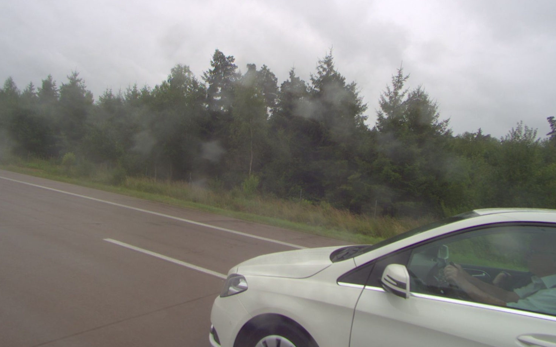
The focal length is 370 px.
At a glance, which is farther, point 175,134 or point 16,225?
point 175,134

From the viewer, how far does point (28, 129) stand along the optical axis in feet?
149

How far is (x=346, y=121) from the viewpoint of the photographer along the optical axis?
91.1 ft

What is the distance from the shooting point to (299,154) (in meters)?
31.3

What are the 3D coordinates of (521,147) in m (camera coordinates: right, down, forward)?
(13.28, -1.36, 20.33)

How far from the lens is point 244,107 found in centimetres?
2902

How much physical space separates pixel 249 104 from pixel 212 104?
6.60 m

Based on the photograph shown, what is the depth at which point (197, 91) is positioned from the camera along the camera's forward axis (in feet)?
113

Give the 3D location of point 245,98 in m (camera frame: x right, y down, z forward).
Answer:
(-2.51, -5.57, 28.44)

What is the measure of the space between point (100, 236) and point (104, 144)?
3731 centimetres

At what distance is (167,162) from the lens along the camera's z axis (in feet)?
106

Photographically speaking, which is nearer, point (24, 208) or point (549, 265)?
point (549, 265)

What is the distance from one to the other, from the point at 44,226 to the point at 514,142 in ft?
75.8

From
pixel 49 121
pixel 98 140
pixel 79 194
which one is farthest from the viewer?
pixel 49 121

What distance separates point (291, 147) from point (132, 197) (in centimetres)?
1749

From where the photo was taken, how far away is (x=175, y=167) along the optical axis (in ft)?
115

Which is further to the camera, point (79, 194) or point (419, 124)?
point (419, 124)

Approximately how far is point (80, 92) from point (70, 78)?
228 centimetres

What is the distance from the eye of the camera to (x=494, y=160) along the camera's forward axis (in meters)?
21.3

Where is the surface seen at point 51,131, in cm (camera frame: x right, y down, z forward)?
(-2896, -512, 4658)

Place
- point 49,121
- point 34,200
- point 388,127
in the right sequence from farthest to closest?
point 49,121 → point 388,127 → point 34,200

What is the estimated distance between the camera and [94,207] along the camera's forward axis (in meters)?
10.8

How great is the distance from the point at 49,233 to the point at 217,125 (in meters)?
27.3
